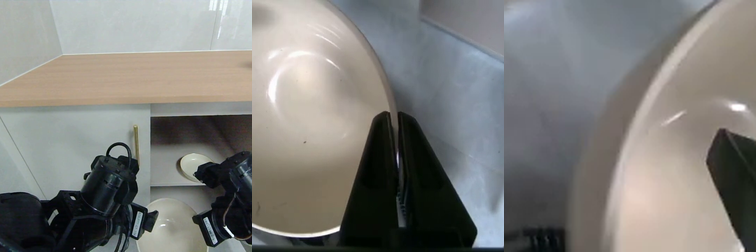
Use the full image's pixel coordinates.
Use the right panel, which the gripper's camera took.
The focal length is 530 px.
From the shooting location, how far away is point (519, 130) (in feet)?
2.395

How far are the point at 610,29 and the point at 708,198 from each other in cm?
60.7

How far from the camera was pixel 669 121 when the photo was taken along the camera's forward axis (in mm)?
203

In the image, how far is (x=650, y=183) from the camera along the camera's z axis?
0.207 meters

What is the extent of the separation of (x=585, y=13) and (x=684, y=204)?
61.5cm

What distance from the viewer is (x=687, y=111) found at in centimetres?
20.2

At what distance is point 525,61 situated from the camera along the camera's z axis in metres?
0.749

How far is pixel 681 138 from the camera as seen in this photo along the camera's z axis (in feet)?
0.682

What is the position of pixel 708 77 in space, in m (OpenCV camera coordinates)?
(0.025, -0.016, 0.194)

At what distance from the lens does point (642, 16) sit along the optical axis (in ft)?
2.693

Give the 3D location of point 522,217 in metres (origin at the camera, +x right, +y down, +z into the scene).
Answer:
(-0.146, 0.126, 0.712)

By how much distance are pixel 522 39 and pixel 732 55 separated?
60.2cm

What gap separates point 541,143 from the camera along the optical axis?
2.423ft

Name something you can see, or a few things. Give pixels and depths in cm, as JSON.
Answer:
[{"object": "bowl", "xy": [684, 243], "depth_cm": 21.5}]
